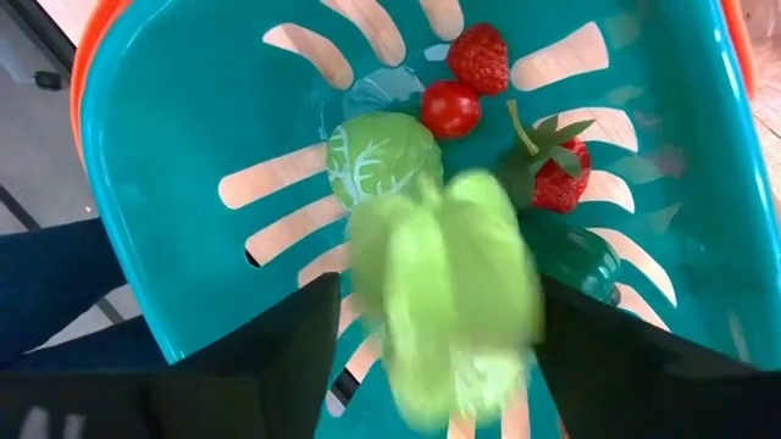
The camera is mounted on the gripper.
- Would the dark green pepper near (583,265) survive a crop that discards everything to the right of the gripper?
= no
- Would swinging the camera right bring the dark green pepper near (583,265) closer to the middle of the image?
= yes
